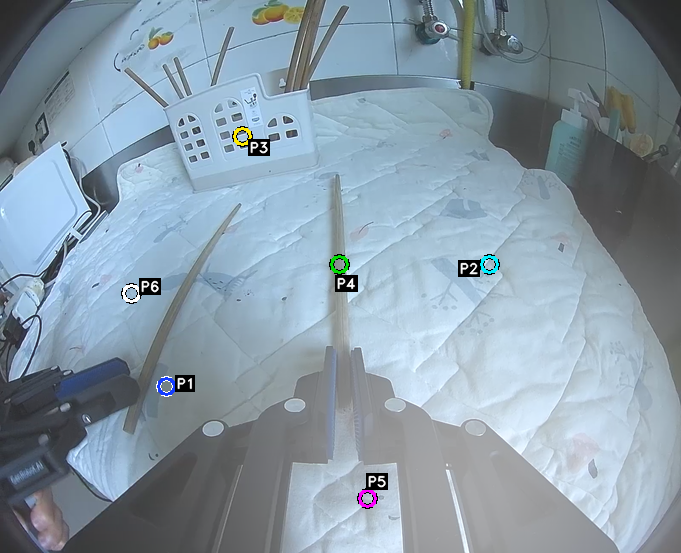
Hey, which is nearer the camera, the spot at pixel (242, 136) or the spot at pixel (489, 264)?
The spot at pixel (489, 264)
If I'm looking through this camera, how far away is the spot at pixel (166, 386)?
0.125 meters
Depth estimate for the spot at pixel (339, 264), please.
0.174 meters
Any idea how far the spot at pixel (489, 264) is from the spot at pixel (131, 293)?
0.304 meters
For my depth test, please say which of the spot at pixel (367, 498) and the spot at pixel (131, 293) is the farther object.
The spot at pixel (131, 293)
